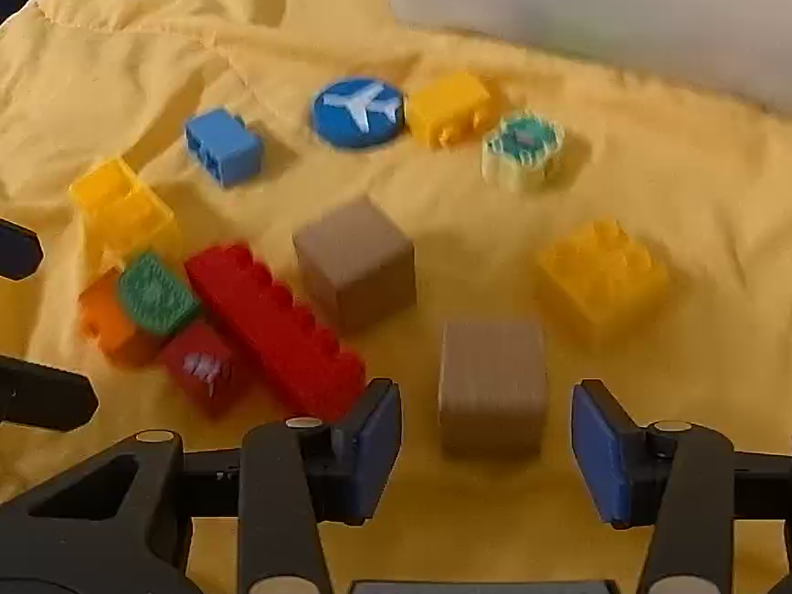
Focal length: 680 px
Turn the picture a full 360 degrees. Is the green studded brick at (154, 296) now to the right or left of the brown cube at (357, 262)?
Answer: left
A vertical partition drawn in the image halfway between the green studded brick at (154, 296) and the brown cube at (357, 262) splits the picture in two. Which part holds the green studded brick at (154, 296): left or right?
Answer: left
On which side should I place a label so it sits over the yellow brick at (600, 279), right or left?
Answer: right
